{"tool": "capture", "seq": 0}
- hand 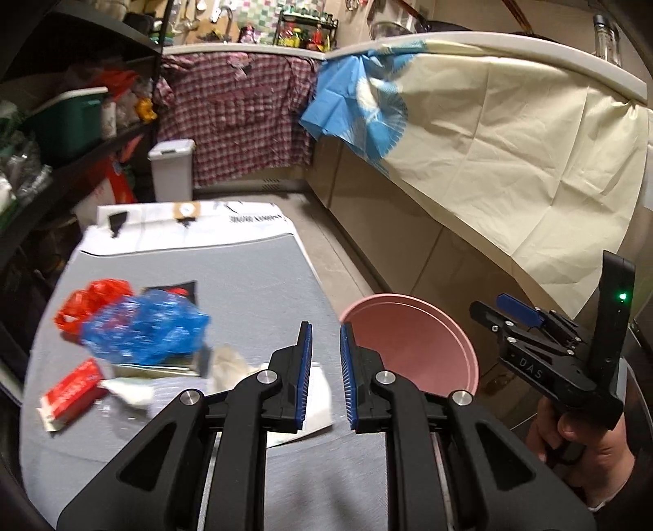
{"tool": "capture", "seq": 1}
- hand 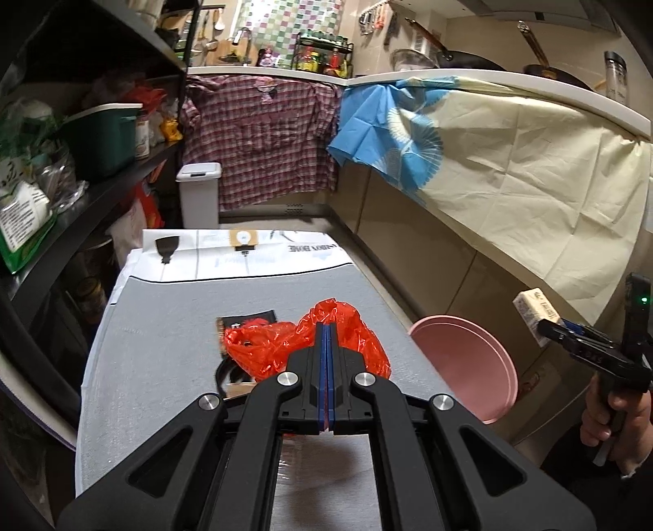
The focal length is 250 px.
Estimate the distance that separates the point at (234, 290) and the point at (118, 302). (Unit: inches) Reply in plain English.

Around 7.9 in.

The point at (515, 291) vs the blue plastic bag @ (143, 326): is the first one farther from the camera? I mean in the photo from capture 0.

Yep

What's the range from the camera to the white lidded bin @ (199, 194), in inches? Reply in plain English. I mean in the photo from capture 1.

It's about 36.5 in away.

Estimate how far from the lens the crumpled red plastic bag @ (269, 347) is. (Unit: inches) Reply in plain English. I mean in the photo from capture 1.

Looks like 5.1 in.

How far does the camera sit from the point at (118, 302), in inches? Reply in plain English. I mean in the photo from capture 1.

Looks like 11.3 in.

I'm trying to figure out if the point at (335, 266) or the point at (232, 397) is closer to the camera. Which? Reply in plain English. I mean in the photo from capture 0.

The point at (232, 397) is in front.

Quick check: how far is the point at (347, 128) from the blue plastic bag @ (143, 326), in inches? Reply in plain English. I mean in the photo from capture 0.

The distance is about 32.2 in.

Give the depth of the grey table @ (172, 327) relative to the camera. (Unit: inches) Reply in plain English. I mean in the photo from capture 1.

Close to 11.7 in.

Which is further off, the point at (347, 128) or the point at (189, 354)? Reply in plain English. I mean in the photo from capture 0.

The point at (347, 128), it's more distant.

